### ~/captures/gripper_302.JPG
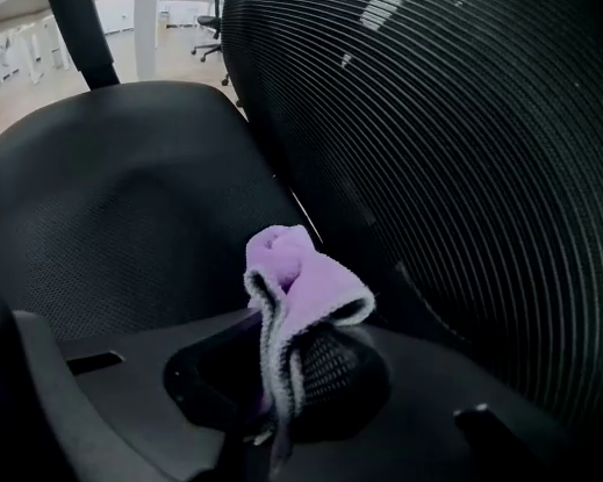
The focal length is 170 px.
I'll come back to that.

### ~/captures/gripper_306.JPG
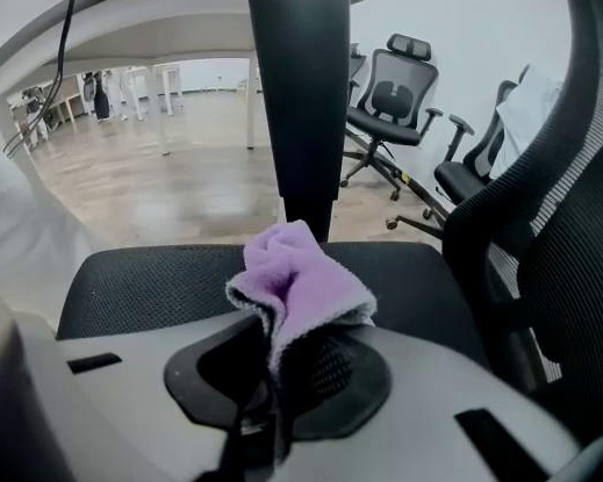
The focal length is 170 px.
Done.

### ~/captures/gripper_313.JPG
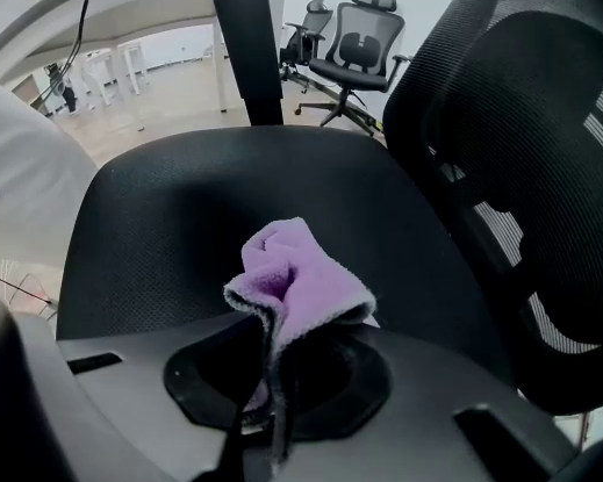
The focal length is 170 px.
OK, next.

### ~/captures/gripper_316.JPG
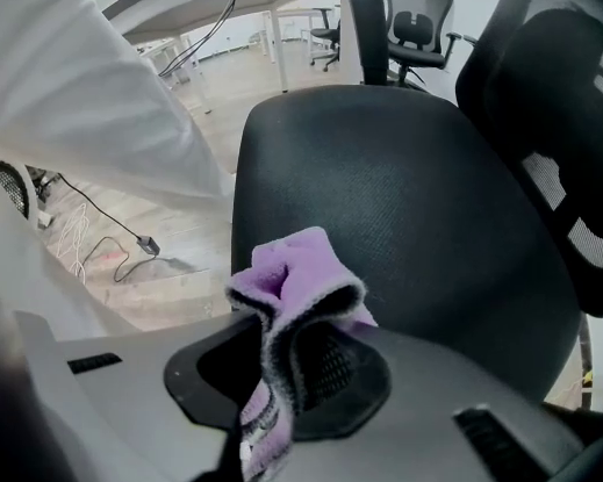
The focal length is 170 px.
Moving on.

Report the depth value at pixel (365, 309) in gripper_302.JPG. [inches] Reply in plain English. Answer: It's roughly 3.2 inches from the lens.
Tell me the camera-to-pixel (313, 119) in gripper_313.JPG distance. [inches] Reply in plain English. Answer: 49.0 inches, roughly.
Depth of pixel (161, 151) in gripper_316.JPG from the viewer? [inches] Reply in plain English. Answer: Close to 8.5 inches.
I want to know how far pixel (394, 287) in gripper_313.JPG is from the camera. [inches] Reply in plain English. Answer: That's 5.7 inches.
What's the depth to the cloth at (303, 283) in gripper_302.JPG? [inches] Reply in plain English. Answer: Around 3.8 inches.
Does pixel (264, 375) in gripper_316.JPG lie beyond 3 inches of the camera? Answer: yes
